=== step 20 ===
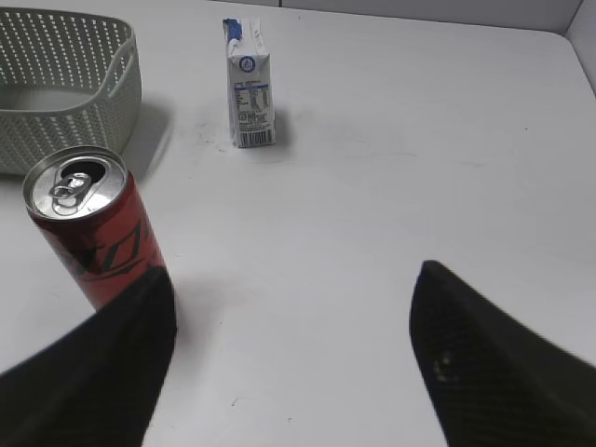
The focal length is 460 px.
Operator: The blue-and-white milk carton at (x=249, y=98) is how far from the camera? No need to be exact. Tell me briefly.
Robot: It's about 17 inches away.
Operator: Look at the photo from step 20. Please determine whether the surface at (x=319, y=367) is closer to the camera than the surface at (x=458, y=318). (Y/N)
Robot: N
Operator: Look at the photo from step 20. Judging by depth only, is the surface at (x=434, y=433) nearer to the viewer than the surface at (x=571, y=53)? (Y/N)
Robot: Y
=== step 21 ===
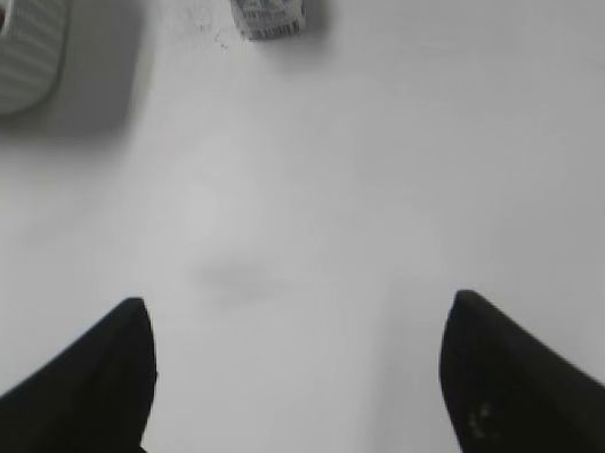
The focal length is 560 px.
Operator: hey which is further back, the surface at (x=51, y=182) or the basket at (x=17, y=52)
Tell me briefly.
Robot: It's the surface at (x=51, y=182).
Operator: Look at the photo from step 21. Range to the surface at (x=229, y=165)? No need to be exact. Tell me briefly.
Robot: It's roughly 15 inches from the lens.
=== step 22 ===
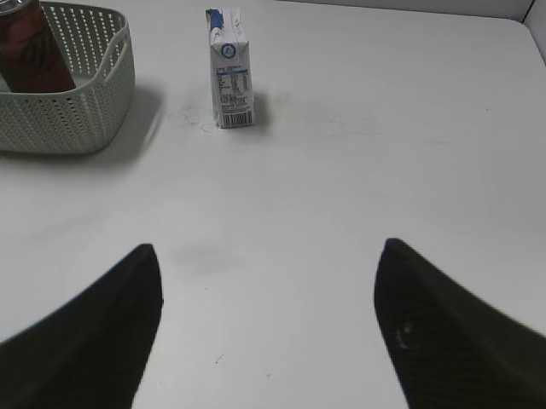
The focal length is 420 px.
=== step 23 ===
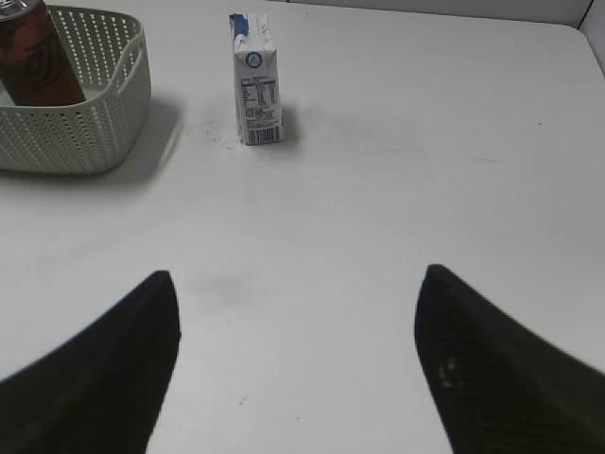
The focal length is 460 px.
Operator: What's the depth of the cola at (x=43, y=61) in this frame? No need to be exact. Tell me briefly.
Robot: 16 inches or so.
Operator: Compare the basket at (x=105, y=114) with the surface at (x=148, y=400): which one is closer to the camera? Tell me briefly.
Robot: The surface at (x=148, y=400) is closer.
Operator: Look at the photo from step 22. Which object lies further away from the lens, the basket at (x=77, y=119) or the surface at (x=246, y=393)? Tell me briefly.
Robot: The basket at (x=77, y=119) is the more distant one.
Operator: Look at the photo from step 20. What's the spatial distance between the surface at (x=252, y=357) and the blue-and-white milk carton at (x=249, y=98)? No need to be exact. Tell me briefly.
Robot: approx 9 inches
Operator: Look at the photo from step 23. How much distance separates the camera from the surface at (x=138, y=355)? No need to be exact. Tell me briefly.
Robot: It's about 4 inches away.
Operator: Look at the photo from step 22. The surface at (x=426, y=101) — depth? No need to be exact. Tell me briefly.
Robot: I'd say 20 inches.
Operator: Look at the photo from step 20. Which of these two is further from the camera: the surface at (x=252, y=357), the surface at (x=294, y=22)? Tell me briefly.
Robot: I'd go with the surface at (x=294, y=22).
